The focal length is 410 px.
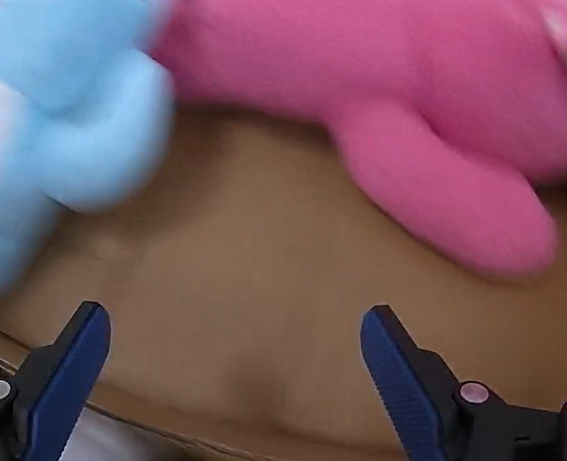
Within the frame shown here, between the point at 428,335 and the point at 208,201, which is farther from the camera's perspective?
the point at 208,201

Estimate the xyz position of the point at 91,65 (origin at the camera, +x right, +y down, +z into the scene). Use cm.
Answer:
(-8.4, -7.2, 15.5)

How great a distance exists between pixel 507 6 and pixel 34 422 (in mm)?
233

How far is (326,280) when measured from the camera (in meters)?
0.208

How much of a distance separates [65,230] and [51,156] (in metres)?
0.069

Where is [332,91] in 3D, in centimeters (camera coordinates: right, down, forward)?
(2.5, -6.6, 18.9)

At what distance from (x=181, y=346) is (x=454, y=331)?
139 mm

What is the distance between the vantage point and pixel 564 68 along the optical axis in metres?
0.157

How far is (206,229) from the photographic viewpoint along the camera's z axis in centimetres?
21.8

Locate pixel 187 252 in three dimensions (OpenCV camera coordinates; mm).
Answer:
(-51, 12, 212)

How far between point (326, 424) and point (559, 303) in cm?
15.3

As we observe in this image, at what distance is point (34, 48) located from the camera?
0.458 feet

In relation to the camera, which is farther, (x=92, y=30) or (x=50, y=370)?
(x=92, y=30)

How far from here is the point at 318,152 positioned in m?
0.241

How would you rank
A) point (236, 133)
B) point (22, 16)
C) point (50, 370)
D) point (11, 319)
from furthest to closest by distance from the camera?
point (236, 133) > point (11, 319) > point (22, 16) > point (50, 370)

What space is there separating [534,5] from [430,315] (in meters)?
0.166

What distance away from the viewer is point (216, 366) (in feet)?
0.614

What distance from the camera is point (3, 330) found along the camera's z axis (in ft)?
0.600

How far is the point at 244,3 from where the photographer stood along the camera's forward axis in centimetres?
17.0

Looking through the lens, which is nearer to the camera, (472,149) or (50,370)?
(50,370)

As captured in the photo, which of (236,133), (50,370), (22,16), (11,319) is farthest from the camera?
(236,133)

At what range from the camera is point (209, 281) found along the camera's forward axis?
20.5cm

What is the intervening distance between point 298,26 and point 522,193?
142mm
